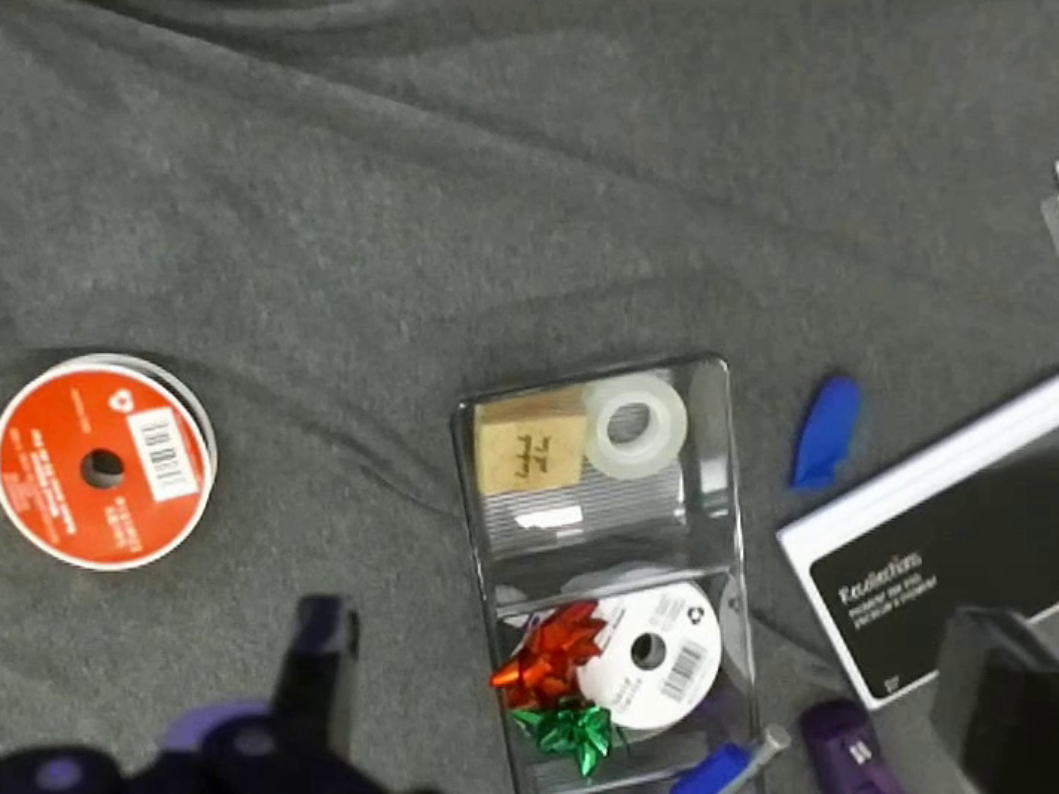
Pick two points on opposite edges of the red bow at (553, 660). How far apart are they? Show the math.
Actual span ≈ 6.2 cm
Edge pixels: (514, 708), (592, 614)
Span in pixels = √((592 - 514)² + (708 - 614)²) = 122 px
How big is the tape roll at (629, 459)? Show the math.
Actual span ≈ 5.2 cm
Edge pixels: (633, 374), (639, 477)
Span in pixels = √((639 - 633)² + (477 - 374)²) = 103 px
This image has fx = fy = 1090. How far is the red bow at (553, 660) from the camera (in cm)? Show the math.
Distance = focal length × actual span / span in pixels = 1090 × 6.2 / 122 = 55.4 cm
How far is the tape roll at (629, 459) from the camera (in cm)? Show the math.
Distance = focal length × actual span / span in pixels = 1090 × 5.2 / 103 = 55.0 cm
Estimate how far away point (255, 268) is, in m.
0.515
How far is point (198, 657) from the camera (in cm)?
58.2
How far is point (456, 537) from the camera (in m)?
0.572
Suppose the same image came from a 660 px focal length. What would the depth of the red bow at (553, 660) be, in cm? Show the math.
Distance = focal length × actual span / span in pixels = 660 × 6.2 / 122 = 33.5 cm
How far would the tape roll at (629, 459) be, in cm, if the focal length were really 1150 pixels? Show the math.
Distance = focal length × actual span / span in pixels = 1150 × 5.2 / 103 = 58.1 cm
